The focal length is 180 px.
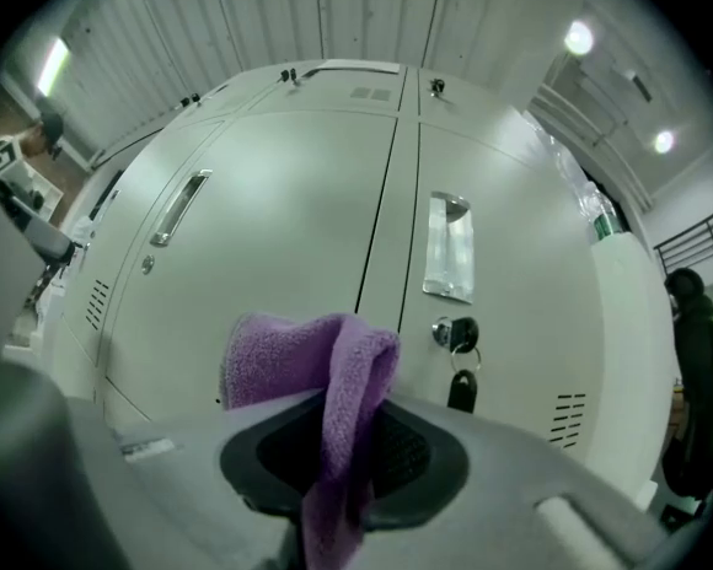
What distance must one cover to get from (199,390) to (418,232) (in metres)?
0.22

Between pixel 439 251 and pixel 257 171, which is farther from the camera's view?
pixel 257 171

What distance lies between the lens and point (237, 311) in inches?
4.92

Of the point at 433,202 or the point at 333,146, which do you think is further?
the point at 333,146

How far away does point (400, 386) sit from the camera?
113mm

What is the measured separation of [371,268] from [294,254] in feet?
0.20

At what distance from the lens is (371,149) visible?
0.612 ft

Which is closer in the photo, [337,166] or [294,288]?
[294,288]

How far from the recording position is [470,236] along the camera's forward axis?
0.503 ft

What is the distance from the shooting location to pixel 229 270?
13.5 cm

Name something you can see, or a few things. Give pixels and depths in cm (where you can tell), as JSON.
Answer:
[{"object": "purple terry cloth", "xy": [326, 375]}, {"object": "black key fob", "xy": [460, 390], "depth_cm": 8.9}]

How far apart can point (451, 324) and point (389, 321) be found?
1.71 inches

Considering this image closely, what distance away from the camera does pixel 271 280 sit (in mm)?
134

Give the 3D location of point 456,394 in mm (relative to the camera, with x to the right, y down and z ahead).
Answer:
(58, 62, 89)

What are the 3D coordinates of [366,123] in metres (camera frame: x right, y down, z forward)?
(0.016, -0.219, 0.208)

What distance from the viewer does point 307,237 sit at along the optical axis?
0.15m

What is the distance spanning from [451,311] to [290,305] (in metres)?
0.12

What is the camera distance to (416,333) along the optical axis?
12.5 centimetres
